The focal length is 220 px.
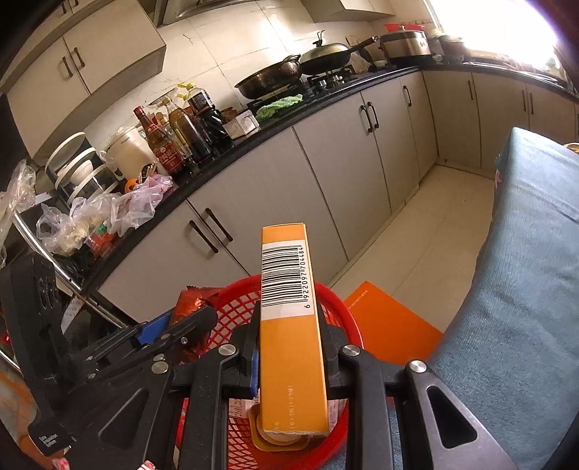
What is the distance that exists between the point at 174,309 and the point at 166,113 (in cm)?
87.8

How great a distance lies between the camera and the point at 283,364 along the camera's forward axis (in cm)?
7.3

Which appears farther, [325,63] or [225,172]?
[325,63]

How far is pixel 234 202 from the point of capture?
620 mm

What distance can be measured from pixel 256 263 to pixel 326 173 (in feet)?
1.333

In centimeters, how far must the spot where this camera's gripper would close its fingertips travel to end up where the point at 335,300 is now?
6.0

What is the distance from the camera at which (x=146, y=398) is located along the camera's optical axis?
0.172ft

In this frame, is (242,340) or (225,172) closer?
(242,340)

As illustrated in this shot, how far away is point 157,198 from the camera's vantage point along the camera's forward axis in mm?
490

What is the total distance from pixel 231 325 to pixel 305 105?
68.6cm

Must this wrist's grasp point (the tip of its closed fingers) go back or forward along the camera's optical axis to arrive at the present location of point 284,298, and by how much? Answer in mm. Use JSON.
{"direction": "back", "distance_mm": 37}

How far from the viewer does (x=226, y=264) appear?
684 millimetres

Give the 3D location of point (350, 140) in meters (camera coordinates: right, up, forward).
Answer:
(0.255, 0.425, 0.764)

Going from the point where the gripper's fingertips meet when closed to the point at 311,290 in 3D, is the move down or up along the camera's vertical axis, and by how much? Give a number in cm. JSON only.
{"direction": "up", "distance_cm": 1.9}

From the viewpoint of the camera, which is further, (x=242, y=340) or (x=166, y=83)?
(x=166, y=83)

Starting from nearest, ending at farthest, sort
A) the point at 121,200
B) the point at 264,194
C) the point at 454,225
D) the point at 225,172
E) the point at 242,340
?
the point at 242,340 → the point at 121,200 → the point at 225,172 → the point at 264,194 → the point at 454,225

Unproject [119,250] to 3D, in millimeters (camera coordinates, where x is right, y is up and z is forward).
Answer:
(-441, -2, 472)

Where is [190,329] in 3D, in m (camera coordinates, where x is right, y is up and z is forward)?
(-0.066, -0.056, 0.138)

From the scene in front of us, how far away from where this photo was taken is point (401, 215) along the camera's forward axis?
45.09 inches

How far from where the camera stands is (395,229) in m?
1.100

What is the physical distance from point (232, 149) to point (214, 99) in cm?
62.0

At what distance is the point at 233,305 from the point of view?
25.3 centimetres

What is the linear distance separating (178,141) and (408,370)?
2.371 ft

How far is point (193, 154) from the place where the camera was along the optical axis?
0.587m

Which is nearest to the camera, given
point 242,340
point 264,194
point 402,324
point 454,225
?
point 242,340

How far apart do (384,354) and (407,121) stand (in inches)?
46.48

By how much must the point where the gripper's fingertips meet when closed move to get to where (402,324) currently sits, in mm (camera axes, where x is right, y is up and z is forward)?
(181, -80, 167)
